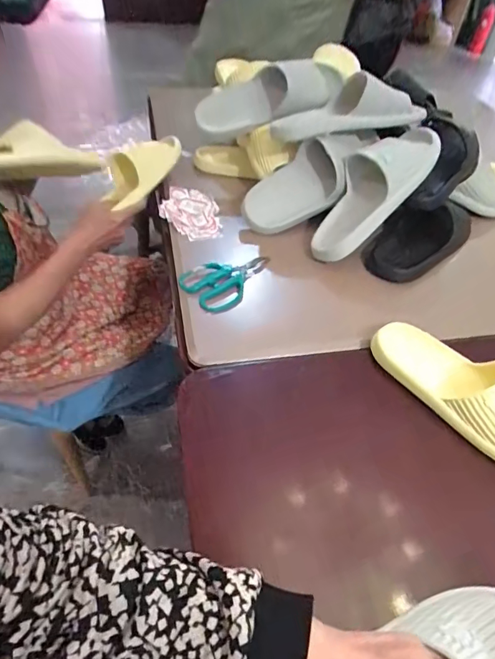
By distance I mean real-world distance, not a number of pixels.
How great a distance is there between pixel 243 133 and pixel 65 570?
0.796 metres

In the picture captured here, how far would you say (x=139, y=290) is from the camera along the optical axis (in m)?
1.049

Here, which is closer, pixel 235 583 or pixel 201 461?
pixel 235 583

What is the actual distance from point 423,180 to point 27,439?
122.3 cm

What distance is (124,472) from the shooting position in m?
1.268

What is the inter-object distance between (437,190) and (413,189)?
69mm

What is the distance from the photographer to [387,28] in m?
1.801

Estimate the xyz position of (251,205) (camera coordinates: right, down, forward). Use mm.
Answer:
(7, -213, 756)

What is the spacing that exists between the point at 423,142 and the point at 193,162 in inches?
17.67

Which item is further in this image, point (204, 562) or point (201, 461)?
point (201, 461)

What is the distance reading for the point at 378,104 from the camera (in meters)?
0.727

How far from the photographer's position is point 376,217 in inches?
26.12

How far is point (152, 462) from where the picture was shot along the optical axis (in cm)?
128.1

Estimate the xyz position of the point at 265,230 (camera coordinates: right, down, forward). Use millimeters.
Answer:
(30, -168, 748)

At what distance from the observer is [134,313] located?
1.022 metres

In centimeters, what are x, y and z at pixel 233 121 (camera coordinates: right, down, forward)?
(-2.6, -38.3, 81.0)

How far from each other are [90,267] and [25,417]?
14.18 inches

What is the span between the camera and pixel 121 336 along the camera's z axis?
3.062 ft

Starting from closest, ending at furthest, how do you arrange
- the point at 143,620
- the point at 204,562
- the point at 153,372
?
the point at 143,620 < the point at 204,562 < the point at 153,372

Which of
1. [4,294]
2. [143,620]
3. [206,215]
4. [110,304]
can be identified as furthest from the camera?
[110,304]

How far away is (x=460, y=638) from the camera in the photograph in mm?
312

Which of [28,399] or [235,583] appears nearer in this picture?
[235,583]
